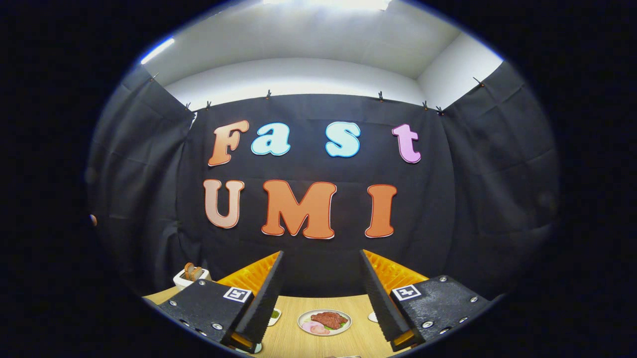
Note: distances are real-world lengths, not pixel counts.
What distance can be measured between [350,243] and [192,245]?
100.8cm

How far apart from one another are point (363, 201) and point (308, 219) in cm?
28.4

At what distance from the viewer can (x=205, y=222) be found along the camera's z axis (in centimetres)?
78.3

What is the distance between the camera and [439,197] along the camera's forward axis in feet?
2.519

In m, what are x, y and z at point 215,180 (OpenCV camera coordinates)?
(-0.628, -0.032, 0.809)

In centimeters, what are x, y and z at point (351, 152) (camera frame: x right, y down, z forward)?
(14.9, -19.5, 82.6)

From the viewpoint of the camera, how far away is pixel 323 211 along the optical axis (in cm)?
77.2

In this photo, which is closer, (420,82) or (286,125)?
(286,125)

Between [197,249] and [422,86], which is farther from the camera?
[422,86]

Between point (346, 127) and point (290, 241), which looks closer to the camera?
point (290, 241)

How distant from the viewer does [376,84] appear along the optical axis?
4.694 ft

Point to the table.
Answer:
(286, 340)

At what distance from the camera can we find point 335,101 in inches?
36.41

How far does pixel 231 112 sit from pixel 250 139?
0.380m

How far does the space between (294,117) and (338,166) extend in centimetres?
44.3

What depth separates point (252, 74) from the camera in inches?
51.46

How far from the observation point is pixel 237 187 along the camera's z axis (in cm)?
80.0

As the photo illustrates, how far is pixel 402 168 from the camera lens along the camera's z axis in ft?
2.687
